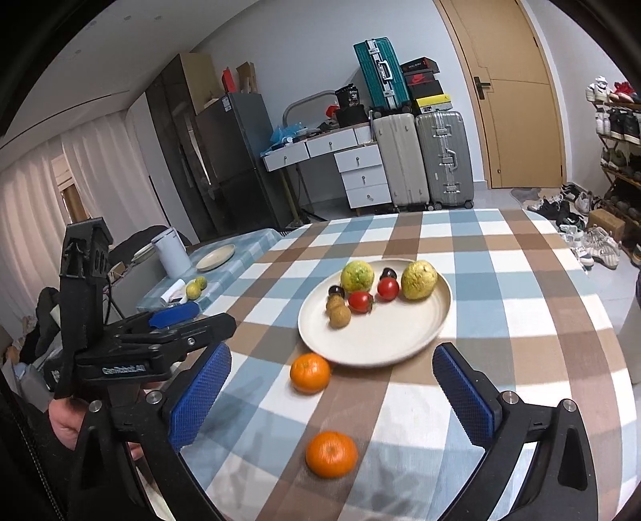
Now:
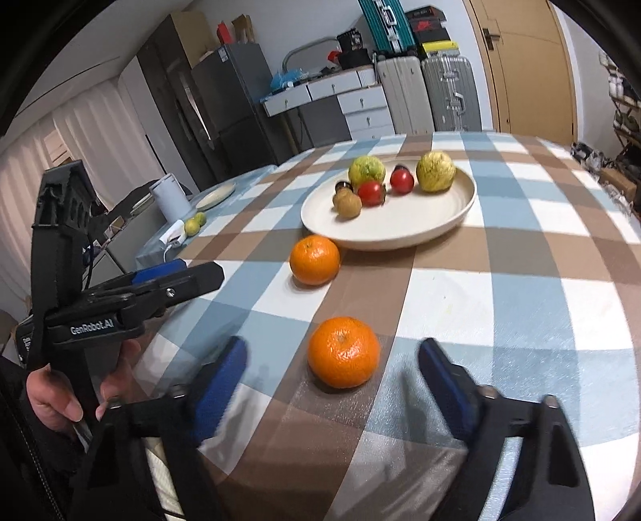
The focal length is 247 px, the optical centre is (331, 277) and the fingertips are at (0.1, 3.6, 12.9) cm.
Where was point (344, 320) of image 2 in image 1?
[331, 435]
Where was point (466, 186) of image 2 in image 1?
[444, 296]
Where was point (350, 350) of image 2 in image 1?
[336, 456]
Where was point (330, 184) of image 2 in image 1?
[324, 286]
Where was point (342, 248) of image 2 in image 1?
[332, 363]
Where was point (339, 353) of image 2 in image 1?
[328, 458]
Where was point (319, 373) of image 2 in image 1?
[313, 468]
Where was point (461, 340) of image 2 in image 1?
[420, 445]
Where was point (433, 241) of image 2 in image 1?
[408, 358]
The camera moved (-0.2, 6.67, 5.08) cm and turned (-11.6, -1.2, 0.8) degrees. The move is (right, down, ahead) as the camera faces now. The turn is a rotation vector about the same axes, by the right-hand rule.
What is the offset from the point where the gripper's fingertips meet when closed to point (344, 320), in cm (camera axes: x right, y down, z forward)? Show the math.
Match in image 1: (331, 435)
Lens distortion: too large to triangulate
Depth ≈ 14.2 cm
Right of the camera = (x − centre x) × depth ÷ focal length = (344 − 331) × 14.2 ÷ 247 = 0.7 cm
Down from the camera = (y − centre y) × depth ÷ focal length = (320 − 277) × 14.2 ÷ 247 = 2.5 cm
Offset = (right, down, depth) − fingertips = (0.7, 2.5, 14.2) − (0.1, 3.6, 12.9) = (0.6, -1.1, 1.3) cm
Between the fingers? no
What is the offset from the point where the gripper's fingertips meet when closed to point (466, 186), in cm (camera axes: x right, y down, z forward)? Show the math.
Match in image 1: (444, 296)
Lens distortion: too large to triangulate
Depth ≈ 23.7 cm
Right of the camera ≈ 15.3 cm
Down from the camera ≈ -10.3 cm
Offset = (right, down, depth) − fingertips = (15.3, -10.3, 23.7) − (0.1, 3.6, 12.9) = (15.2, -13.9, 10.8) cm
Between the fingers? no
